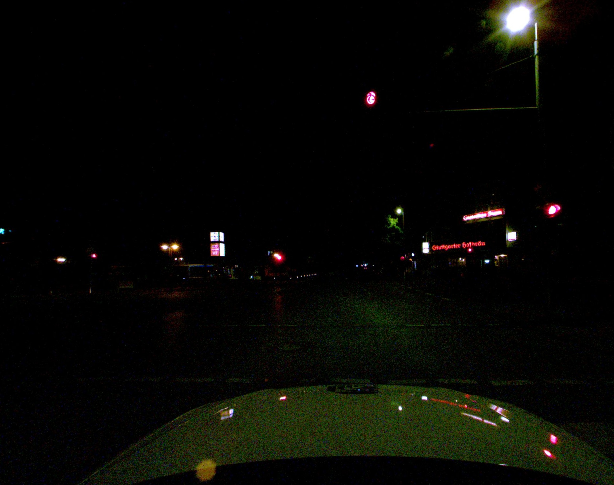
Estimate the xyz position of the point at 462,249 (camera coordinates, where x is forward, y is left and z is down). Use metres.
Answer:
(34.73, -17.94, 0.79)

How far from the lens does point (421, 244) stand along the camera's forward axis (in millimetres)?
46271

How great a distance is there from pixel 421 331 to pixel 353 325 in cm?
176

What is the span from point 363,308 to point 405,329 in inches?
160

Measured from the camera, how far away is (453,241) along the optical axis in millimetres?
36122

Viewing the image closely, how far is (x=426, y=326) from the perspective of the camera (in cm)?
762

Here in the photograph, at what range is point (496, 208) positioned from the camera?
31742 millimetres

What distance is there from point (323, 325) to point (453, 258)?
125ft

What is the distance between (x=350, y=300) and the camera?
14567 mm

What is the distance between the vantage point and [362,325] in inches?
312

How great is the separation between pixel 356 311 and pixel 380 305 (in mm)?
2028

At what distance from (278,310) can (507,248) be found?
1201 inches

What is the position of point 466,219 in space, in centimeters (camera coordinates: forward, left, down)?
(3460, -1822, -261)

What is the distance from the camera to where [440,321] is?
816 centimetres

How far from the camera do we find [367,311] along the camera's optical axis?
1059cm

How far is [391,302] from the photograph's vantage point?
1301cm

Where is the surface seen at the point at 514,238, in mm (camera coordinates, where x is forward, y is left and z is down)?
(29919, -21078, -447)
